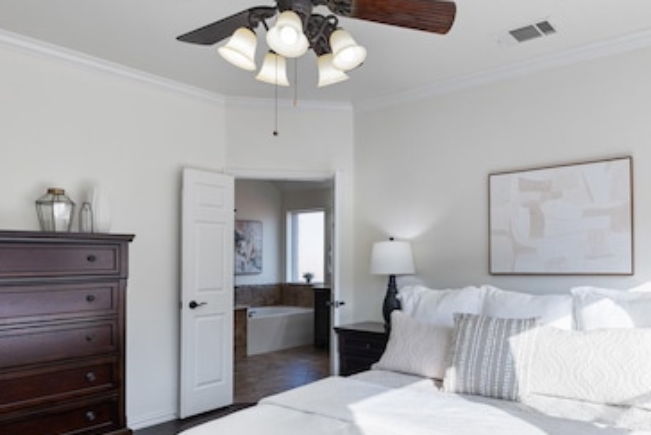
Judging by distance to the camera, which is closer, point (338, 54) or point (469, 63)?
point (338, 54)

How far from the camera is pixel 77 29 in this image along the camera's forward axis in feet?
11.7

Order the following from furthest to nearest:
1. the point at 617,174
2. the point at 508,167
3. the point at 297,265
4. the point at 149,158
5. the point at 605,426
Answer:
the point at 297,265 > the point at 149,158 > the point at 508,167 > the point at 617,174 > the point at 605,426

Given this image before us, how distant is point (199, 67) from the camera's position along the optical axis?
13.4 feet

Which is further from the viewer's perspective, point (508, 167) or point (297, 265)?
point (297, 265)

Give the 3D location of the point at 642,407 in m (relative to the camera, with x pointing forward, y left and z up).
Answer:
(1.96, -1.37, -0.82)

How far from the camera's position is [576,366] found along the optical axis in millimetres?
2168

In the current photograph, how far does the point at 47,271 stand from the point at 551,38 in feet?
11.1

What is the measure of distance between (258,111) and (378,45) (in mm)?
1594

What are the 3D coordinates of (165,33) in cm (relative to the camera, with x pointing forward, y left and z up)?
(351, 95, 113)

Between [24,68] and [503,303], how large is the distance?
3422 mm

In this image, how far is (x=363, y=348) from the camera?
145 inches

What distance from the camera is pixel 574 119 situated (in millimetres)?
3241

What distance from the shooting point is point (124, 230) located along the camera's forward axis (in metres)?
4.18

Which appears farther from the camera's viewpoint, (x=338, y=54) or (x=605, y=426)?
(x=338, y=54)

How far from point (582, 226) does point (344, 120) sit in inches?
93.1

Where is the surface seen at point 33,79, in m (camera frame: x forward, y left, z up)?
(3.85, 1.85, 0.88)

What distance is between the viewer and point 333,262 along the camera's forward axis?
453 centimetres

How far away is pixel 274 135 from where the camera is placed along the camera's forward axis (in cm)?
461

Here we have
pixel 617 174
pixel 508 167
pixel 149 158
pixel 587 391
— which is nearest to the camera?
pixel 587 391

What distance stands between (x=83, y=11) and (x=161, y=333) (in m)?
2.31

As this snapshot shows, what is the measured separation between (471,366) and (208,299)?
8.80 ft

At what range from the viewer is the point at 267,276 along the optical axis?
8.88 metres
